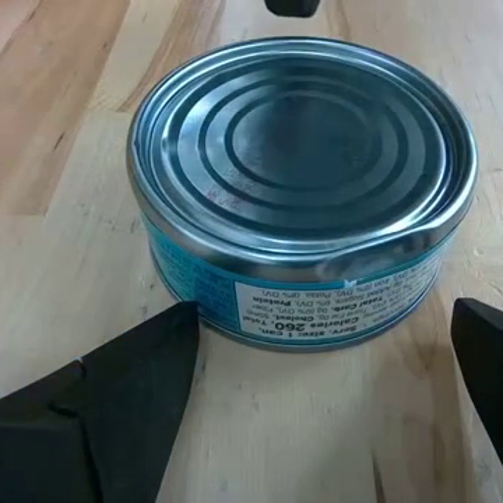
1. Based on the wrist camera, what up or down move of the end effector aligns it with the can? [mm]
Up: 37 millimeters
2. Give me the side offset to the can, measured from the fingertips. [mm]
Left: 8 millimeters
